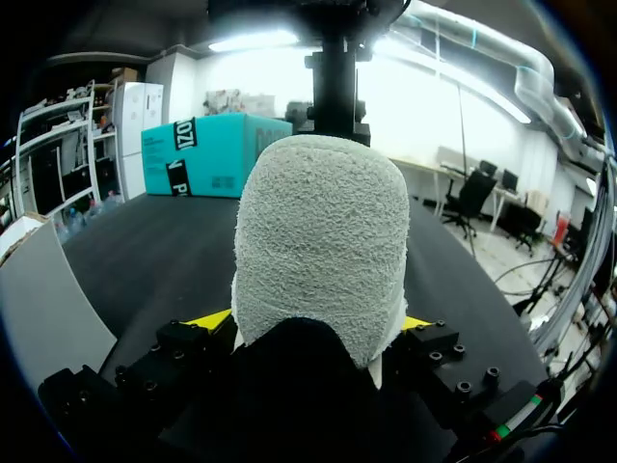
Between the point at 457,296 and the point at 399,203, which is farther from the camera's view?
the point at 457,296

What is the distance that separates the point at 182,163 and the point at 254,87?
3.17 meters

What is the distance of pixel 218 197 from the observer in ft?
1.18

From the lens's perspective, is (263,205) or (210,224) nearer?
(263,205)

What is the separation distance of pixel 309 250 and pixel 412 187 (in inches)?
141.38

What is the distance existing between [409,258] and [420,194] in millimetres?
3493

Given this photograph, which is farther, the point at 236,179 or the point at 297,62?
the point at 297,62

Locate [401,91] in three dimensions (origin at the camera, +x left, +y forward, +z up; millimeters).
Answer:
(-1431, 2307, 2246)

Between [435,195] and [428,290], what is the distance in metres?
3.62

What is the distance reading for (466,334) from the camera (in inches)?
4.78

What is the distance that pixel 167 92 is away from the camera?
2013mm

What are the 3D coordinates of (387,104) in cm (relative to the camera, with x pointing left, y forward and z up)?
(-118.5, 244.6, 199.8)

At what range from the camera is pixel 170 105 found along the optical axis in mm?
2162

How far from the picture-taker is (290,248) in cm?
6.4

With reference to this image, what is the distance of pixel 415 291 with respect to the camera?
0.17 meters

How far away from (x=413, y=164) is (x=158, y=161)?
272.8 centimetres

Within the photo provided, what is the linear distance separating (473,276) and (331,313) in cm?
24.6

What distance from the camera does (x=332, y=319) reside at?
0.07 meters

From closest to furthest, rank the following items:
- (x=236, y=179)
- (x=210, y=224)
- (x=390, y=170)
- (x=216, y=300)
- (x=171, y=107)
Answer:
(x=390, y=170), (x=216, y=300), (x=210, y=224), (x=236, y=179), (x=171, y=107)

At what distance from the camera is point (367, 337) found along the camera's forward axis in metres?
0.07

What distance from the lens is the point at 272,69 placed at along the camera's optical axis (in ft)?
7.75

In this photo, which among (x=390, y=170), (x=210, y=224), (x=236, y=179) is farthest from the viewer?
(x=236, y=179)

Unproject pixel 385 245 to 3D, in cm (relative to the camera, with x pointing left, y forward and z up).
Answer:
(-2.5, 6.3, -0.3)
